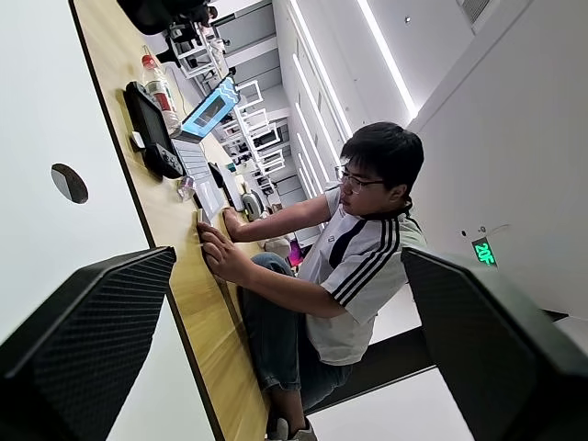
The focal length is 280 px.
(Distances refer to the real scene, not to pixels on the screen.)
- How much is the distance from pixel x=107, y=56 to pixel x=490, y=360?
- about 751 mm
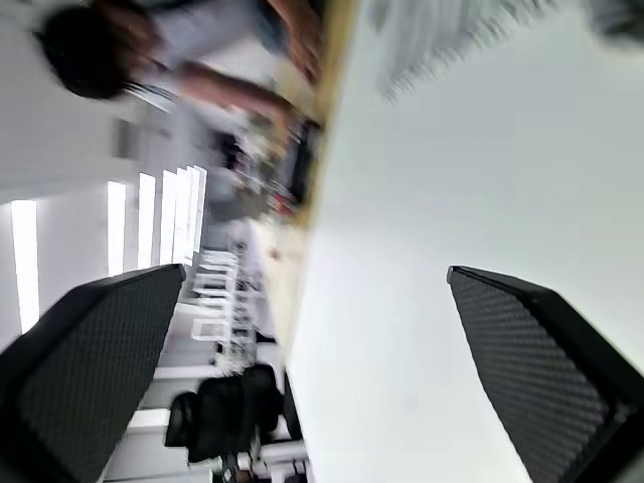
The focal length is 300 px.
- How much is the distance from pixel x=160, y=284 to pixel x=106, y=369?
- about 27 mm
